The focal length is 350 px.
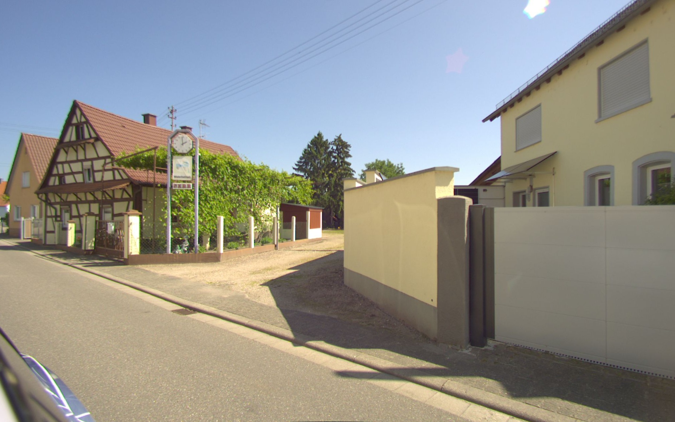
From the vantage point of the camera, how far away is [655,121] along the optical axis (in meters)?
7.50

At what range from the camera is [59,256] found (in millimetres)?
14326

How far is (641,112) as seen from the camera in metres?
7.85

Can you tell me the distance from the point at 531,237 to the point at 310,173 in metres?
58.2

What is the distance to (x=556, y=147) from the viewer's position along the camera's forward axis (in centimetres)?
1105

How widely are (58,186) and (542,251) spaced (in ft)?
74.2

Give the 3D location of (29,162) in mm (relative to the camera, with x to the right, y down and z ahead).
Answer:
(-23816, -3642, 27612)

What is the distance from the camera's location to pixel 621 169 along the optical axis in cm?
844

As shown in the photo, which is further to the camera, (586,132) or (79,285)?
(586,132)

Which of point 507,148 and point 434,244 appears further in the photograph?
point 507,148

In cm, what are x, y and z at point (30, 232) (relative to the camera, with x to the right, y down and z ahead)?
(-2185, 164, 2541)

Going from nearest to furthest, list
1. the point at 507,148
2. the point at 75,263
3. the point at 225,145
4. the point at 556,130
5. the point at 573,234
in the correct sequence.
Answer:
the point at 573,234, the point at 556,130, the point at 75,263, the point at 507,148, the point at 225,145

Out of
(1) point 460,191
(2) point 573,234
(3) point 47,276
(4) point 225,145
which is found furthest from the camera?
(4) point 225,145

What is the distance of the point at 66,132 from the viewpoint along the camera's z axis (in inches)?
715

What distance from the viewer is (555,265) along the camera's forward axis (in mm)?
3637

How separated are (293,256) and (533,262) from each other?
34.2ft

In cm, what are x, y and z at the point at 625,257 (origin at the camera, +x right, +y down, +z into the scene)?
(274, 43, 328)

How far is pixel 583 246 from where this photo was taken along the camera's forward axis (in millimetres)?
3498

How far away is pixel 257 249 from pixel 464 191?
11.1 m

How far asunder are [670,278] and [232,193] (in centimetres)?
1471

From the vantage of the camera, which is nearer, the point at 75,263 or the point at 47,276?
the point at 47,276

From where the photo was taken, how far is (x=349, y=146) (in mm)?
64638

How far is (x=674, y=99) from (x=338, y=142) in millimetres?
57241
